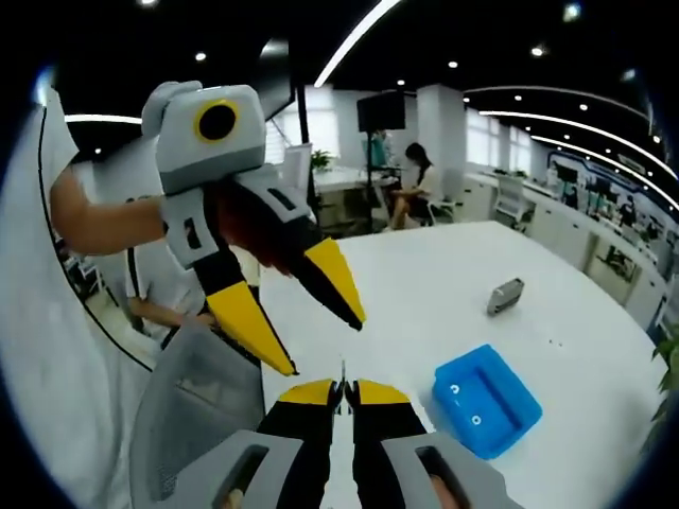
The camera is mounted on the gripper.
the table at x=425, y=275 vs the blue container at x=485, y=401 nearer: blue container
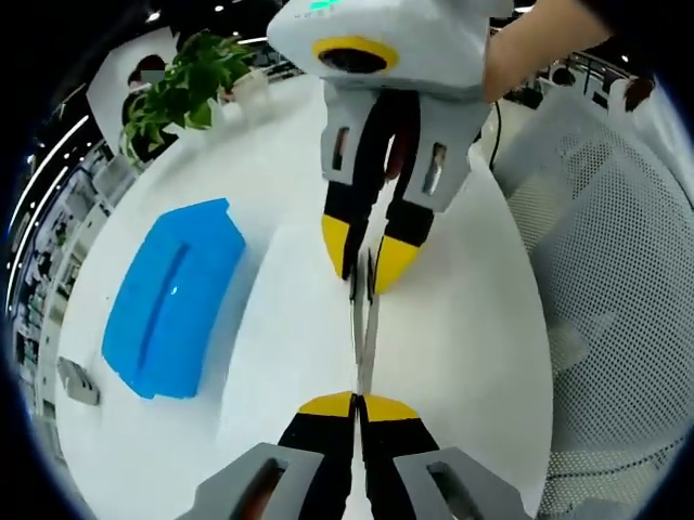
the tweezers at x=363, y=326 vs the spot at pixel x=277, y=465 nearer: spot at pixel x=277, y=465
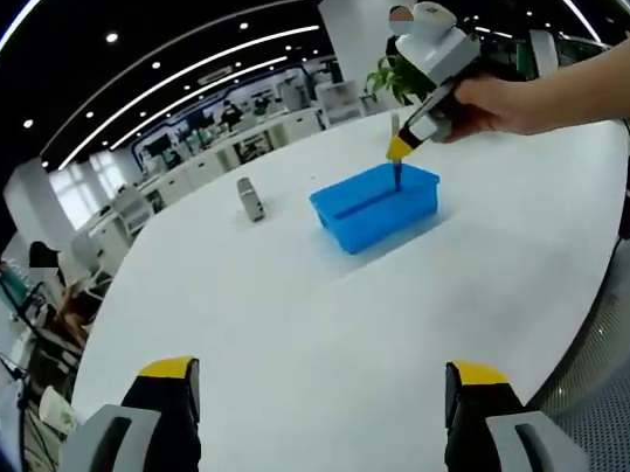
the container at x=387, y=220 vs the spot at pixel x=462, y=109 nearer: spot at pixel x=462, y=109
